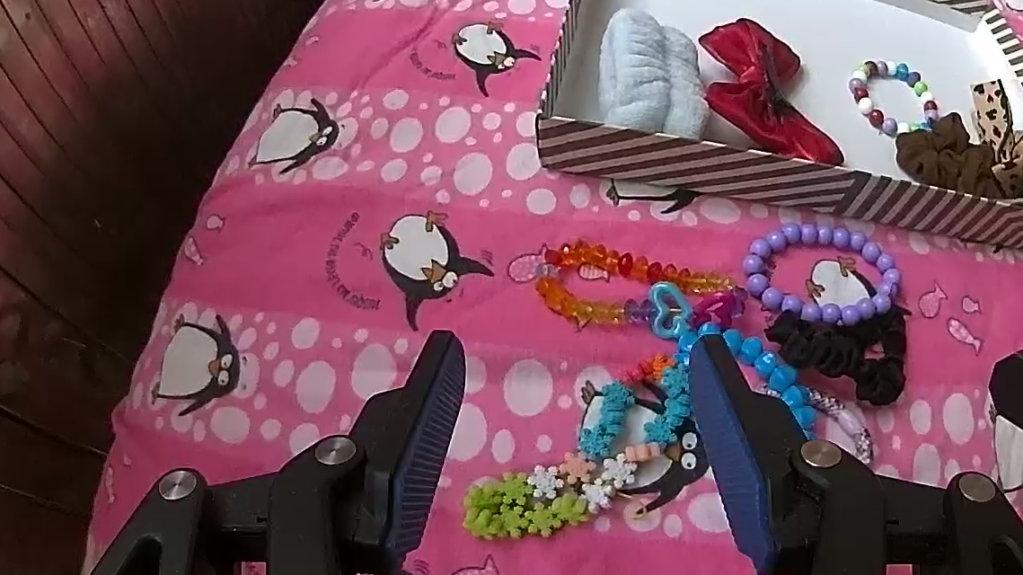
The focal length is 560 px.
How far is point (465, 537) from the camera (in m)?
0.17
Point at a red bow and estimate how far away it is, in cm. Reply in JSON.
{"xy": [743, 44], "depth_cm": 28.8}
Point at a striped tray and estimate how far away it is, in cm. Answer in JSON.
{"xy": [573, 145], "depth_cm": 24.7}
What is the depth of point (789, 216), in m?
0.25
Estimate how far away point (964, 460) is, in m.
0.18
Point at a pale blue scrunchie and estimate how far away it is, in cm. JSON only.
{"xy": [648, 60], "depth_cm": 24.8}
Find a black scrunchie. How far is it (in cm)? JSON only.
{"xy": [823, 349], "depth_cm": 19.6}
